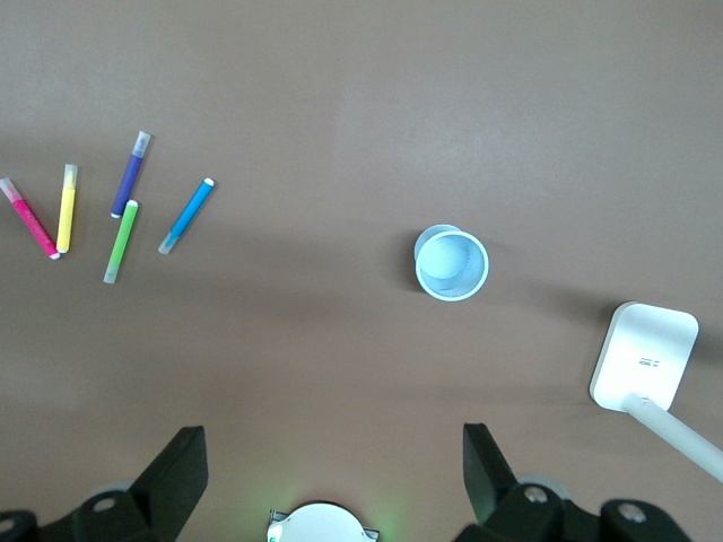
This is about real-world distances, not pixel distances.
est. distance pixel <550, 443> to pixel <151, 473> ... 704 millimeters.
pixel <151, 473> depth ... 117 millimeters.
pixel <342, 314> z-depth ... 662 millimeters.
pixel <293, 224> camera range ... 638 millimeters.
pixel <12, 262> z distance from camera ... 668 millimeters.
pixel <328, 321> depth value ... 664 millimeters.
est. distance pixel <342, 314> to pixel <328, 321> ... 25 millimeters.
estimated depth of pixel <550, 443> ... 687 millimeters.
